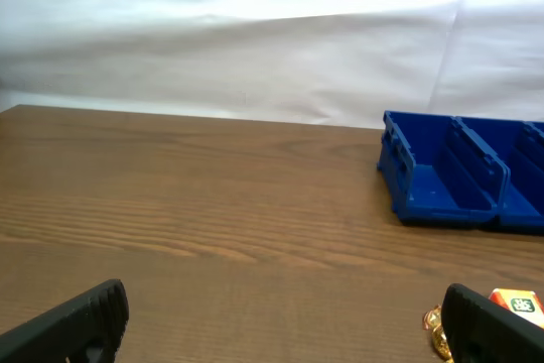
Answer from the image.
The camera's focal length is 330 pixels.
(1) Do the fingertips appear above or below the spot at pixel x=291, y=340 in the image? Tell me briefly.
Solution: In the image, the fingertips are above the spot at pixel x=291, y=340.
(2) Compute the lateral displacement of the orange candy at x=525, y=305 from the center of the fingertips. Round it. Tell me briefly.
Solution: For the orange candy at x=525, y=305: 8 inches right.
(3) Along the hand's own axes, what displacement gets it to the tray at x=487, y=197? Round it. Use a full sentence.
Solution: Move the gripper 8 inches right, 4 inches down and 10 inches forward.
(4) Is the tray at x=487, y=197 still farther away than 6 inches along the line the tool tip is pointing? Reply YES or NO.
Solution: YES.
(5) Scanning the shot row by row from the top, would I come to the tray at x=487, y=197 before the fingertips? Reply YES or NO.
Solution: YES.
